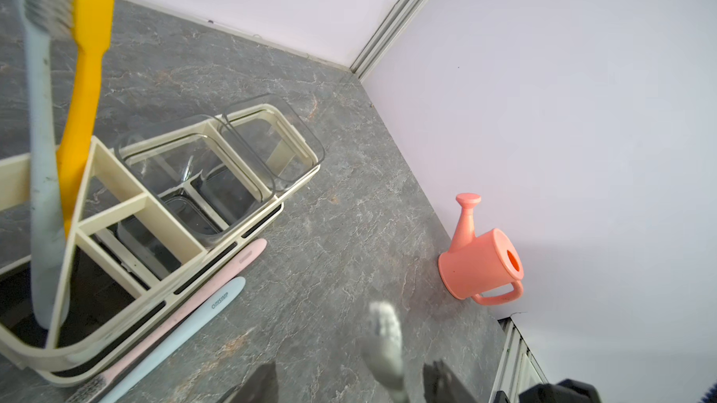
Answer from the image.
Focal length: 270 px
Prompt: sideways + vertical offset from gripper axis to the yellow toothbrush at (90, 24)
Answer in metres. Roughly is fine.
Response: 0.10 metres left and 0.11 metres up

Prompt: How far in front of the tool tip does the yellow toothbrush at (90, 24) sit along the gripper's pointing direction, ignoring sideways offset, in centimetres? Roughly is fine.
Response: ~6 centimetres

